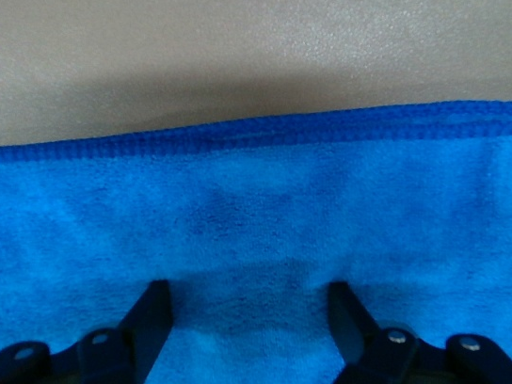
Could you tell me the side and height adjustment to line the gripper up with the towel at (435, 205)?
=> 71 mm to the right, 45 mm up
